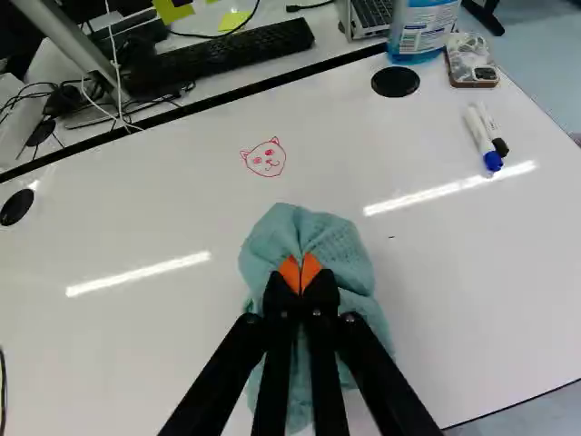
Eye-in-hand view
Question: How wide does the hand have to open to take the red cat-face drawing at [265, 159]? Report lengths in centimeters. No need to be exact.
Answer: roughly 7 cm

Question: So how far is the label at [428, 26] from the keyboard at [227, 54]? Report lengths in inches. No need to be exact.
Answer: 16 in or so.

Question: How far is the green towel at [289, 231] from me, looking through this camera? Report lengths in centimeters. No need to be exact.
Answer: Roughly 18 cm.

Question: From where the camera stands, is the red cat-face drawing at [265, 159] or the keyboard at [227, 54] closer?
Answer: The red cat-face drawing.

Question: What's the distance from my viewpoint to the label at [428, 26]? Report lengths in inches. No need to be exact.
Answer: 15 in or so.

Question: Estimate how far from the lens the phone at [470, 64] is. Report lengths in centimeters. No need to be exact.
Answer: The depth is 40 cm.

